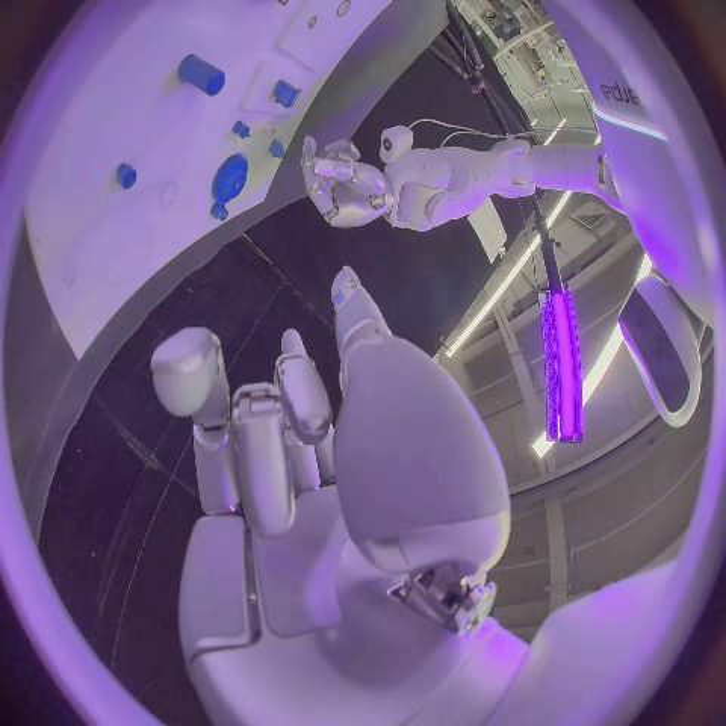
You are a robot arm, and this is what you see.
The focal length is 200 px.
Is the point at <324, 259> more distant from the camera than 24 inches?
Yes.
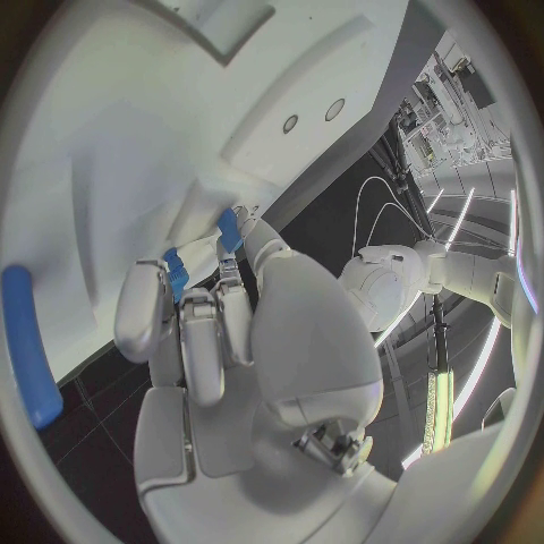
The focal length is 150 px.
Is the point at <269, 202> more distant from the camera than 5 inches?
Yes.
